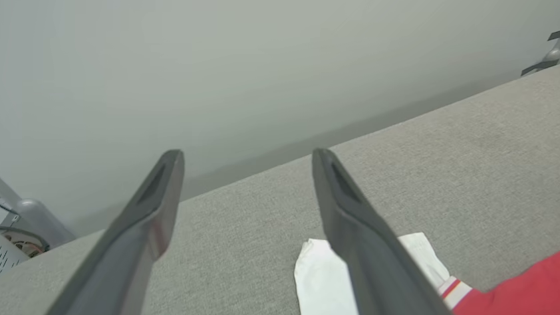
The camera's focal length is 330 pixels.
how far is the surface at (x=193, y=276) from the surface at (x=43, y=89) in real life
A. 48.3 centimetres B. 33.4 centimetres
B.
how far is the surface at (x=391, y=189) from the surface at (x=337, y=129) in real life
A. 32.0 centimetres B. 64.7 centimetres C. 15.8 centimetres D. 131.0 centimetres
A.
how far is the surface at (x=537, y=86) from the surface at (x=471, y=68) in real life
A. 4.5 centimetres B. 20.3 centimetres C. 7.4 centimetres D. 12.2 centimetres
B.
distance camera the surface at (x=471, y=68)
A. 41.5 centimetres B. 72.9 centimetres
B.
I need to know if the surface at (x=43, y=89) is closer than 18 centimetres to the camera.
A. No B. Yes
A.
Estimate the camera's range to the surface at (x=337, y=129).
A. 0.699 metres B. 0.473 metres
A.
